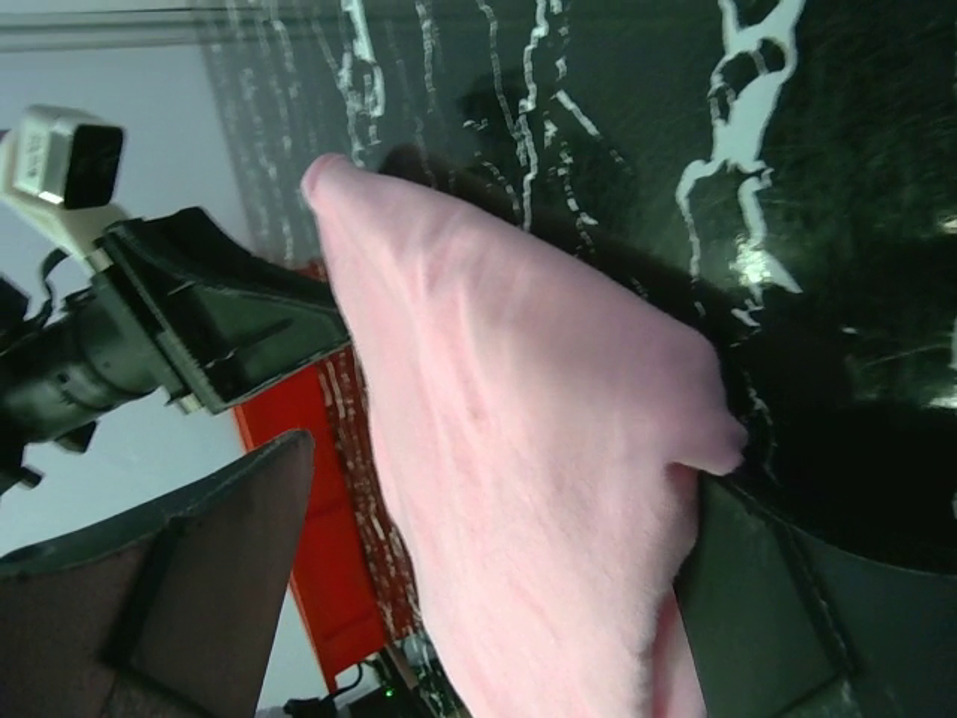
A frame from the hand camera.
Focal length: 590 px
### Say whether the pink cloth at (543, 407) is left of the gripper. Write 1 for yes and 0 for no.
0

